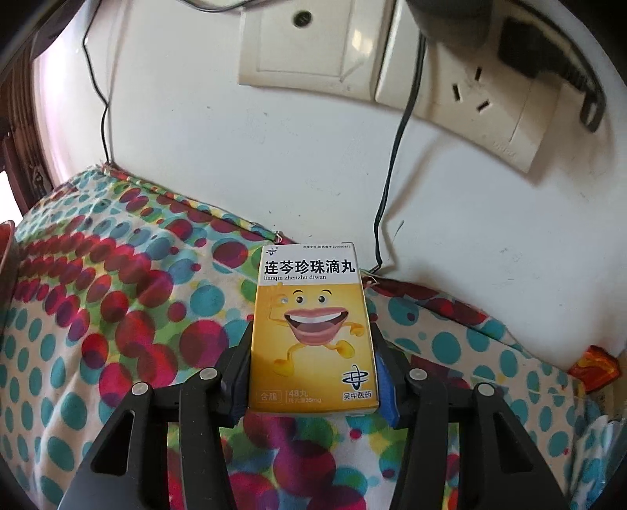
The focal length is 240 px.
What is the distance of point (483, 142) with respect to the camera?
0.267 feet

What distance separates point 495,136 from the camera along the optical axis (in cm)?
7.5

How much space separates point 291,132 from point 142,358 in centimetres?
16.6

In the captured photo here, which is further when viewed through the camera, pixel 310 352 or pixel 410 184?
pixel 410 184

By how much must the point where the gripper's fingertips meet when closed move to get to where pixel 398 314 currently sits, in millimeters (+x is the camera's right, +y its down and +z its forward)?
(58, -3, 27)

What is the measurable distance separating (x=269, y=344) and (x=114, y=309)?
0.130 meters

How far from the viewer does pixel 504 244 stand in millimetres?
112

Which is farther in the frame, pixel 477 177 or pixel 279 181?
pixel 279 181

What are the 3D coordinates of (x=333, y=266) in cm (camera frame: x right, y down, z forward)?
(1.0, 0.0, 11.9)

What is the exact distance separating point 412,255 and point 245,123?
0.470ft

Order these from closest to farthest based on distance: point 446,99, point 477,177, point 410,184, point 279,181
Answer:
1. point 446,99
2. point 477,177
3. point 410,184
4. point 279,181

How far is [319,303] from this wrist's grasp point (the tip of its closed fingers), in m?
0.031

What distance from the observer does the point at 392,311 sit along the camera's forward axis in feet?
0.517

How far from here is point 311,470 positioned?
88 mm

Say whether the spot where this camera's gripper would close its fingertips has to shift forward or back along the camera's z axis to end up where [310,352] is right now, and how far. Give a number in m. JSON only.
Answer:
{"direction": "back", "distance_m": 0.037}

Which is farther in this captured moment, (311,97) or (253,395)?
(311,97)

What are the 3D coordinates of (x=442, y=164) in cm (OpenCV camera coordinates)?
(6.8, -5.2, 10.4)

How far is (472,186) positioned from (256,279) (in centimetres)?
14.7

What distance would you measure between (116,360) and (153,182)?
21.3 centimetres

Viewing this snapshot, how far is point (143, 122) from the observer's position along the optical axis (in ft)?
0.572

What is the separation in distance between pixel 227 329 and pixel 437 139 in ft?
0.517

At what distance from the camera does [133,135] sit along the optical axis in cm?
19.4

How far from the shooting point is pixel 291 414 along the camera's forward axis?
7.9 centimetres

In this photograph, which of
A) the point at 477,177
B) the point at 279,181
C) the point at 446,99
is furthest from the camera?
the point at 279,181

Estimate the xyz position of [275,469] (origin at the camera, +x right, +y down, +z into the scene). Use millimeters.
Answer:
(-18, 100, 86)

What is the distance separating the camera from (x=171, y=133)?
0.170 m

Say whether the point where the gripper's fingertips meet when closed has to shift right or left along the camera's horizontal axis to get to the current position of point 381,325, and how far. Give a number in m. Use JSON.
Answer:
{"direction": "right", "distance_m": 0.044}
